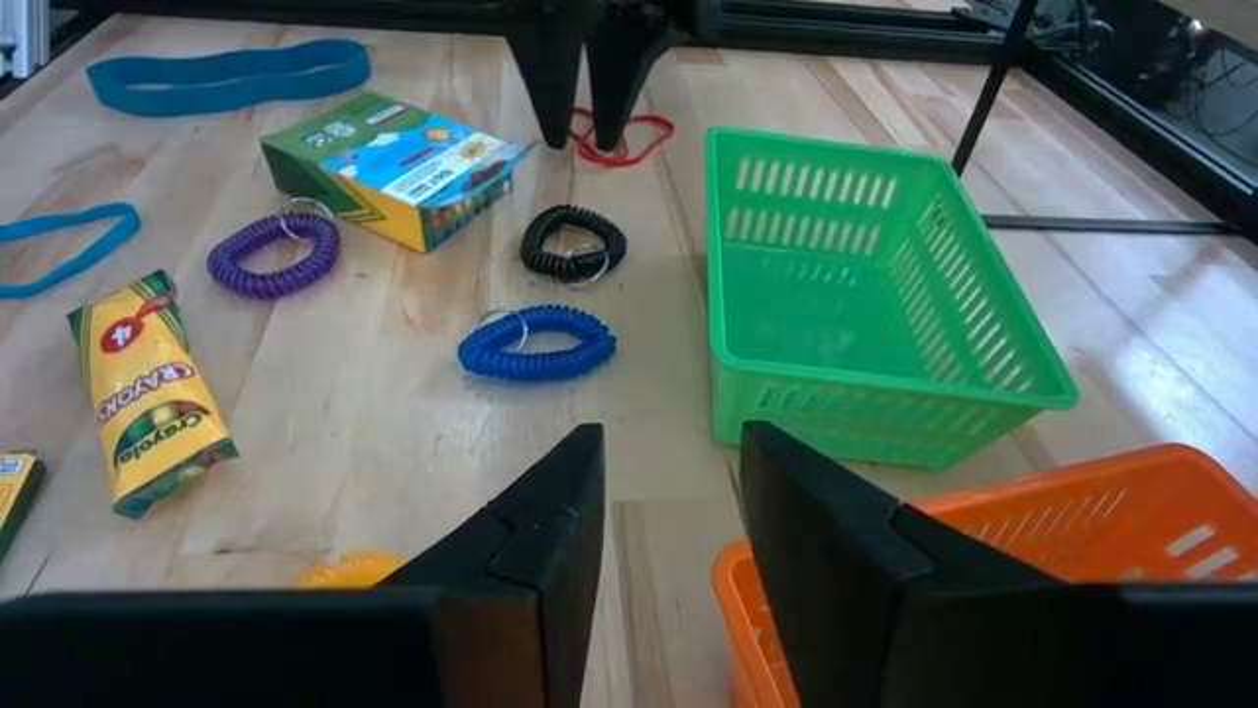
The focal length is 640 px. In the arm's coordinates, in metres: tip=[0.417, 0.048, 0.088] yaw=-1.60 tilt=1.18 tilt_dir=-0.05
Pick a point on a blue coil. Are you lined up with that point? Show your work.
Blue coil: at (486, 360)
Where the gripper would land, going straight down: (649, 680)
Gap right in the picture ≈ -0.061 m
Gap up in the picture ≈ 0.107 m
Picture right, in the arm's axes = (cos(yaw), sin(yaw)) = (cos(-1.60), sin(-1.60)) = (-0.029, -1.000)
Picture up, in the arm's axes = (-sin(yaw), cos(yaw)) = (1.000, -0.029)
Move = gap right · picture right + gap up · picture up = -0.061 · (-0.029, -1.000) + 0.107 · (1.000, -0.029) = (0.109, 0.058) m
Target = tip + move = (0.417, 0.048) + (0.109, 0.058) = (0.526, 0.106) m
Length of the move = √(0.109² + 0.058²) = 0.123 m
Lined up (within 0.02 m)? 0.123 ≥ 0.02, so no
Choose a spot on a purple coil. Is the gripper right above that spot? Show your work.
Purple coil: at (264, 286)
Where the gripper would land, going straight down: (649, 680)
Gap right in the picture ≈ -0.158 m
Gap up in the picture ≈ 0.143 m
Picture right, in the arm's axes = (cos(yaw), sin(yaw)) = (cos(-1.60), sin(-1.60)) = (-0.029, -1.000)
Picture up, in the arm's axes = (-sin(yaw), cos(yaw)) = (1.000, -0.029)
Move = gap right · picture right + gap up · picture up = -0.158 · (-0.029, -1.000) + 0.143 · (1.000, -0.029) = (0.148, 0.154) m
Target = tip + move = (0.417, 0.048) + (0.148, 0.154) = (0.565, 0.202) m
Length of the move = √(0.148² + 0.154²) = 0.214 m
Lined up (within 0.02 m)? 0.214 ≥ 0.02, so no
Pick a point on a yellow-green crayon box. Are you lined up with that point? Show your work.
Yellow-green crayon box: at (403, 170)
Where the gripper would land, going straight down: (649, 680)
Gap right in the picture ≈ -0.113 m
Gap up in the picture ≈ 0.207 m
Picture right, in the arm's axes = (cos(yaw), sin(yaw)) = (cos(-1.60), sin(-1.60)) = (-0.029, -1.000)
Picture up, in the arm's axes = (-sin(yaw), cos(yaw)) = (1.000, -0.029)
Move = gap right · picture right + gap up · picture up = -0.113 · (-0.029, -1.000) + 0.207 · (1.000, -0.029) = (0.210, 0.107) m
Target = tip + move = (0.417, 0.048) + (0.210, 0.107) = (0.627, 0.155) m
Length of the move = √(0.210² + 0.107²) = 0.236 m
Lined up (within 0.02 m)? 0.236 ≥ 0.02, so no
